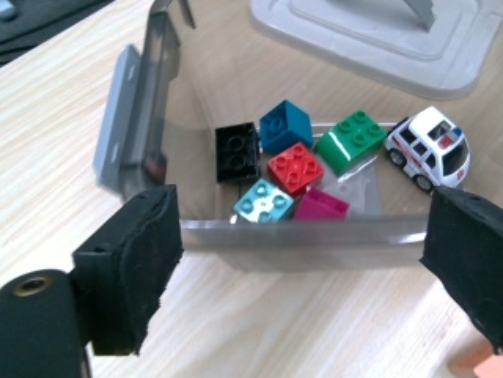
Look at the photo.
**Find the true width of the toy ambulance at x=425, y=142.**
6.3 cm

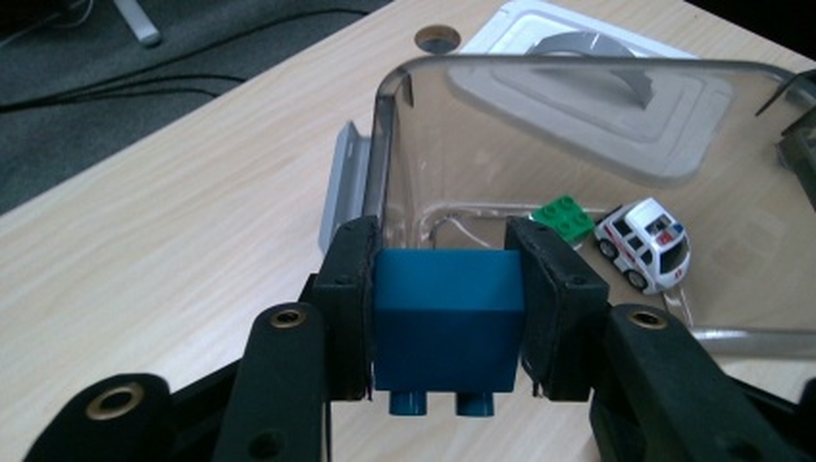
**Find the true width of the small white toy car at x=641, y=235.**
6.5 cm

